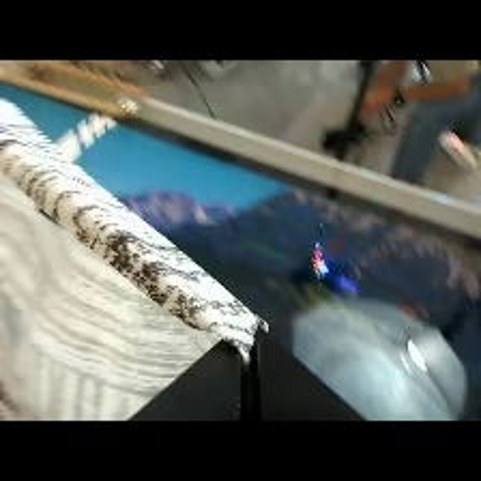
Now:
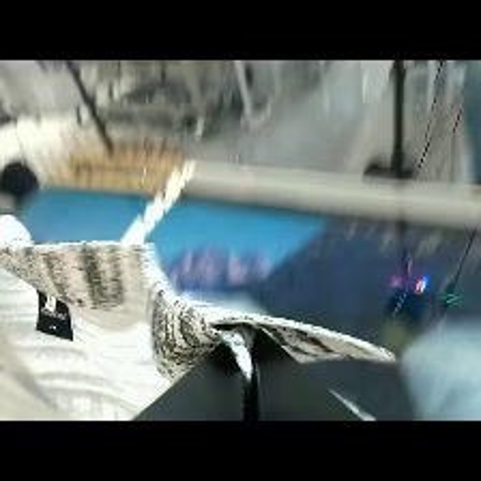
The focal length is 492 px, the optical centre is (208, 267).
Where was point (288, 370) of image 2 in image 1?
on the gripper
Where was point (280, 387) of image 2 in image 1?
on the gripper
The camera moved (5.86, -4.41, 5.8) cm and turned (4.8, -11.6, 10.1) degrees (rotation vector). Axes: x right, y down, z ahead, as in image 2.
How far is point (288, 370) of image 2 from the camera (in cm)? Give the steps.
Same point in image 1: it moves with the camera, so can't triangulate
Depth ≈ 12.8 cm
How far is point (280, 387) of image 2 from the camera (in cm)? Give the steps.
Same point in image 1: it moves with the camera, so can't triangulate
Depth ≈ 11.9 cm
